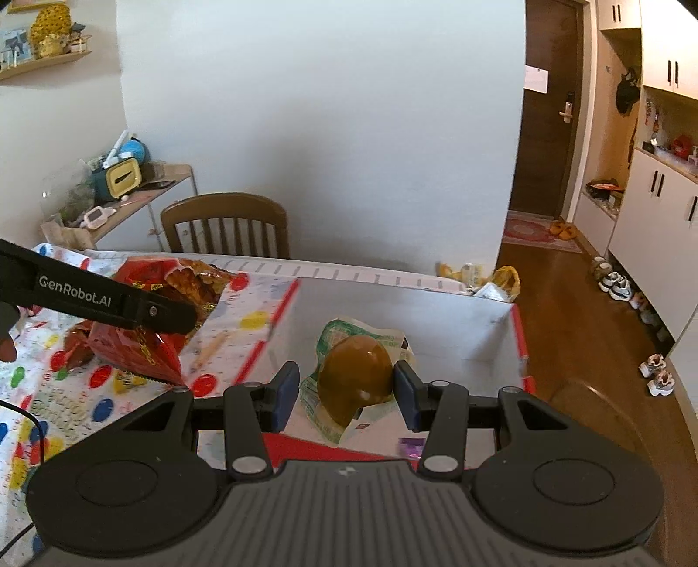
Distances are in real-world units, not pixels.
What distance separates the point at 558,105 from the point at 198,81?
8.585ft

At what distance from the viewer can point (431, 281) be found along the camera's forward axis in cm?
57.3

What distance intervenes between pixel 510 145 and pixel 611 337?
128.1 cm

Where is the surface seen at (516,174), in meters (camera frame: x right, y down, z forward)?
(1.453, -0.996, 2.376)

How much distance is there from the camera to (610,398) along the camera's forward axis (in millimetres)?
1085

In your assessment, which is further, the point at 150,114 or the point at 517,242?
the point at 517,242

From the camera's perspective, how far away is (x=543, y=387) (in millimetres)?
1215

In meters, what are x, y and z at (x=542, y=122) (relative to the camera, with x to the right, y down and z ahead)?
(1.623, -1.391, 2.069)

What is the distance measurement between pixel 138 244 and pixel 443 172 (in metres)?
1.105

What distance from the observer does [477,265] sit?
128.3 centimetres

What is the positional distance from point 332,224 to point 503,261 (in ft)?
4.424

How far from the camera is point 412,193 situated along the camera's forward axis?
3.783 feet

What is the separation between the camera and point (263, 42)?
875 mm

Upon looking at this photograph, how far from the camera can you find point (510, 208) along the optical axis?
256.0 centimetres

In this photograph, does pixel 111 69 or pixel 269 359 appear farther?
pixel 111 69

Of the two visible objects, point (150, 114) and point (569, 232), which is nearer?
point (150, 114)

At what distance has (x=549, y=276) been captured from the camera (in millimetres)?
1877

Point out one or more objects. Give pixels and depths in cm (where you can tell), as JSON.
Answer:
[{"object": "crisp bag", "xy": [145, 352], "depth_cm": 16.2}, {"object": "clear wrapper", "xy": [329, 424]}, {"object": "wooden floor", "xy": [567, 305], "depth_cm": 163.2}]
